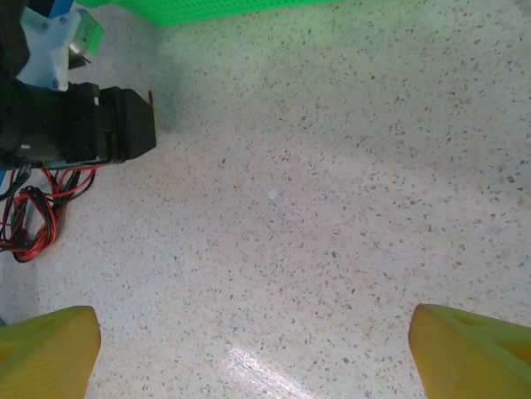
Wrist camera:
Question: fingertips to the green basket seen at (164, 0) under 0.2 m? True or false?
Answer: False

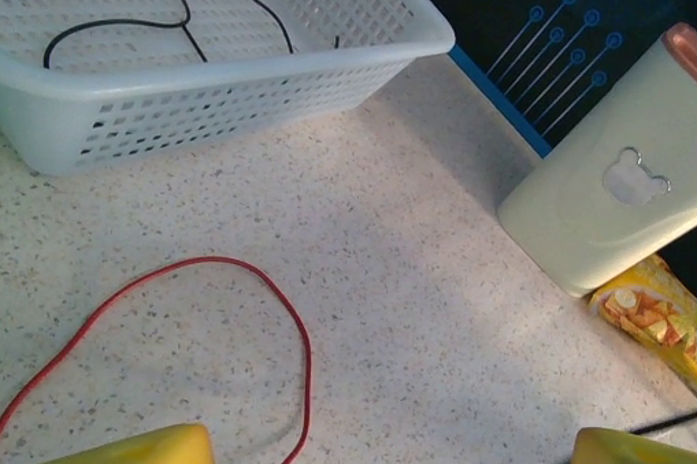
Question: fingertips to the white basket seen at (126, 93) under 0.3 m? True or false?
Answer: True

